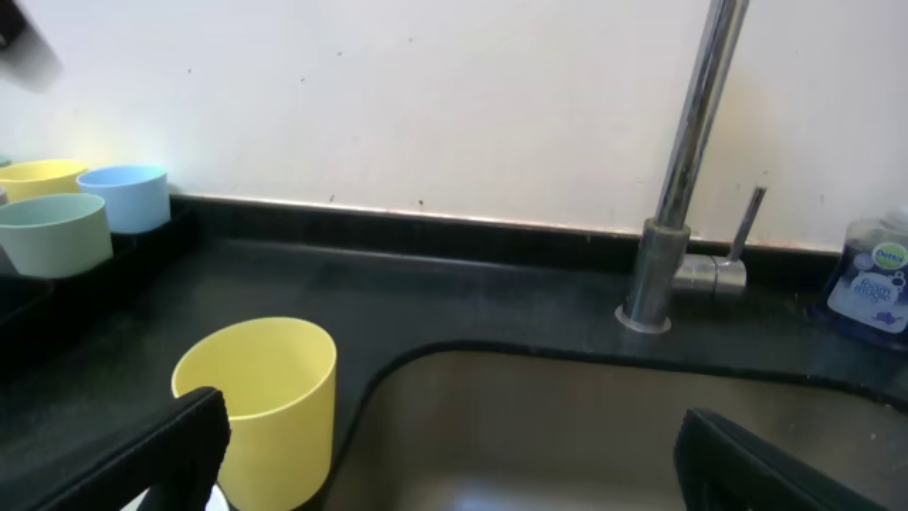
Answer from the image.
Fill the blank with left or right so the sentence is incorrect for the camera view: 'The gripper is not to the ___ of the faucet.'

left

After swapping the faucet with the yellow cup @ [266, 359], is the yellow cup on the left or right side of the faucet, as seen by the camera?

right

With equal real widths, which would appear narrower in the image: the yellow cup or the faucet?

the faucet

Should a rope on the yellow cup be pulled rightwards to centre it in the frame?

yes

